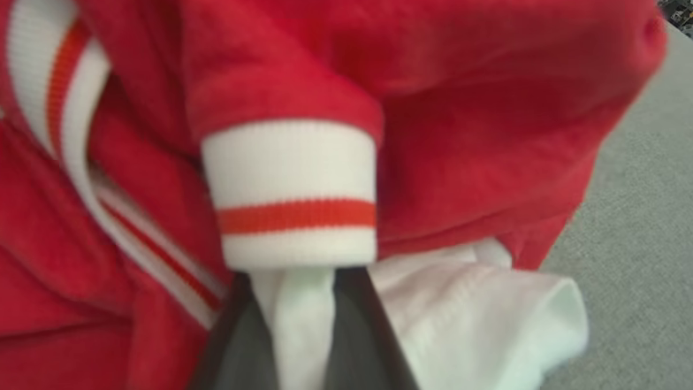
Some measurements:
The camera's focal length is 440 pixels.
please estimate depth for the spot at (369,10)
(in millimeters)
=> 67 millimeters
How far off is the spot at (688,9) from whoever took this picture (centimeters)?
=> 229.0 centimeters
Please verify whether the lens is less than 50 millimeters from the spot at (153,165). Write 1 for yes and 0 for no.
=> 0
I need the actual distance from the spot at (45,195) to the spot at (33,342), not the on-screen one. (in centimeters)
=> 3.3 centimeters
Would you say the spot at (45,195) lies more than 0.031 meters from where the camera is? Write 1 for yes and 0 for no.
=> 1
